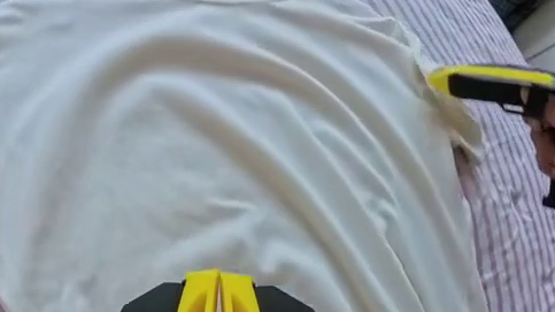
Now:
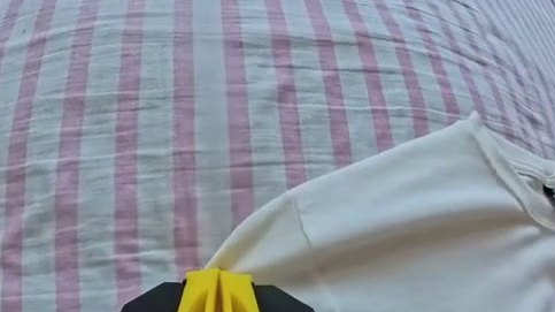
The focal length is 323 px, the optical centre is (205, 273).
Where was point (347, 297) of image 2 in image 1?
out of view
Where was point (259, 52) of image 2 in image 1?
out of view
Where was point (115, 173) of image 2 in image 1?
out of view
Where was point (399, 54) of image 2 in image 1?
out of view
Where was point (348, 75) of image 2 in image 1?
out of view
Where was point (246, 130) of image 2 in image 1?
out of view
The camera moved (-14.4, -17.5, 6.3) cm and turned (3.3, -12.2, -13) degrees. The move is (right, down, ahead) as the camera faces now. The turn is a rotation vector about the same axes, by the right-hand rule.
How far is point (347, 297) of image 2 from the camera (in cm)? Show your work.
In image 1: out of view, so can't triangulate
Estimated depth ≈ 14.9 cm
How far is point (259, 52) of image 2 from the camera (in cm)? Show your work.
In image 1: out of view, so can't triangulate
Estimated depth ≈ 16.8 cm
